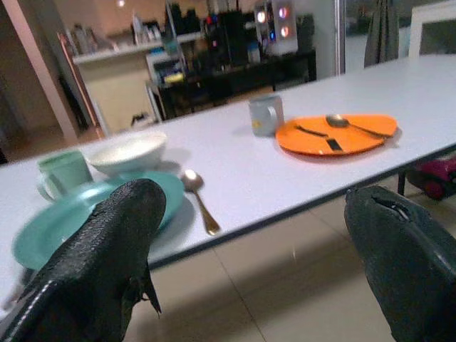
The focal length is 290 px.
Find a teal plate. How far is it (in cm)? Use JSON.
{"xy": [58, 222], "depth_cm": 41.7}
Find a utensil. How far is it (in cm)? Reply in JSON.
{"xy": [192, 181], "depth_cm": 47.9}
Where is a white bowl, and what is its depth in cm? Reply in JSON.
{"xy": [144, 159], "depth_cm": 51.1}
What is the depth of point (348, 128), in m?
0.580
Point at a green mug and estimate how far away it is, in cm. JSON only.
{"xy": [64, 171], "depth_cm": 49.2}
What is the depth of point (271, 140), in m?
0.616
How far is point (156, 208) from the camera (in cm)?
9.5
